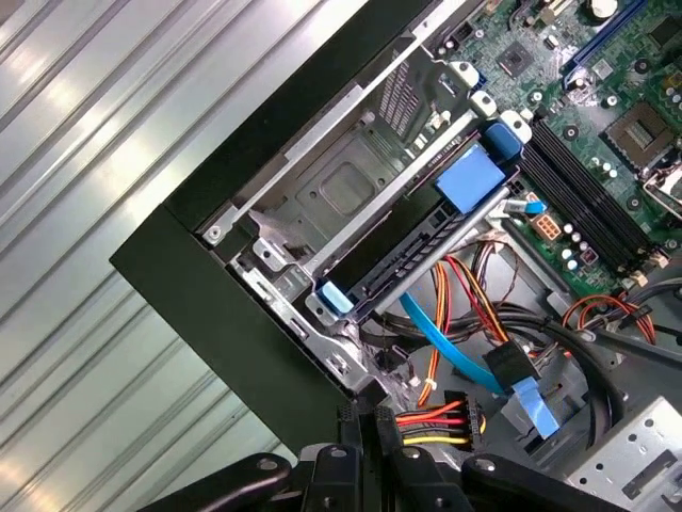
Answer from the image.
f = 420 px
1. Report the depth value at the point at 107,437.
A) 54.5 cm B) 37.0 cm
B
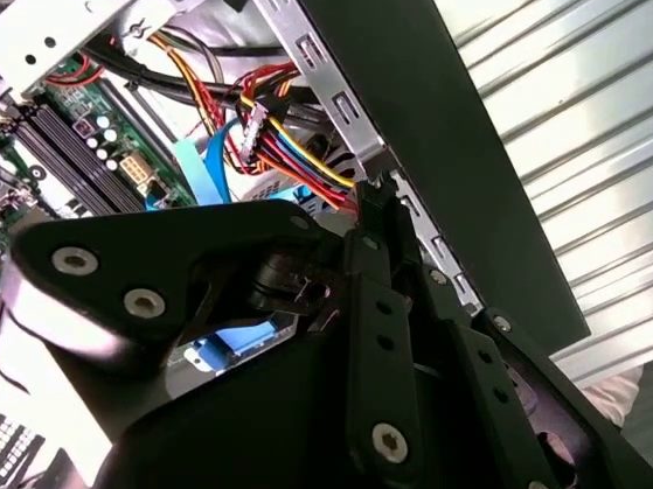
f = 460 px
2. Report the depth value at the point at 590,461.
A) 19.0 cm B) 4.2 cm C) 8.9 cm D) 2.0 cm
C
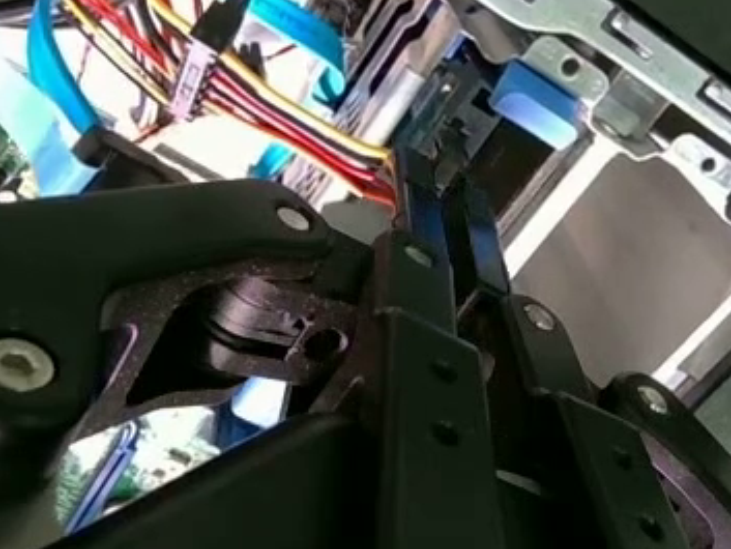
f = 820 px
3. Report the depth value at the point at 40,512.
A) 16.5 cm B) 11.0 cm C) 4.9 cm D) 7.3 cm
D
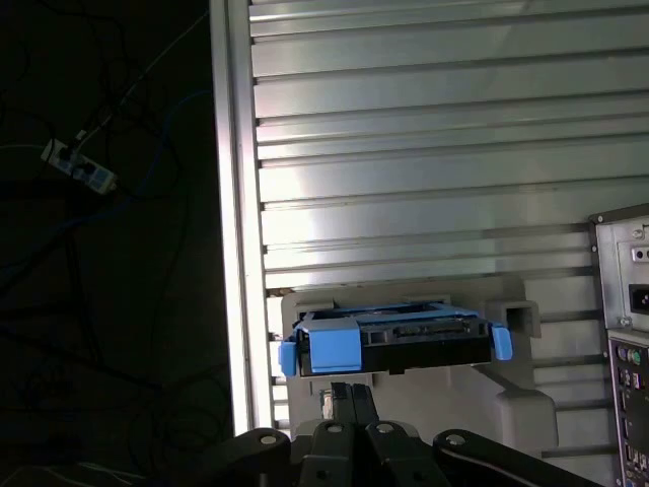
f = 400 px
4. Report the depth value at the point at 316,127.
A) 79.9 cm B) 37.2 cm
B
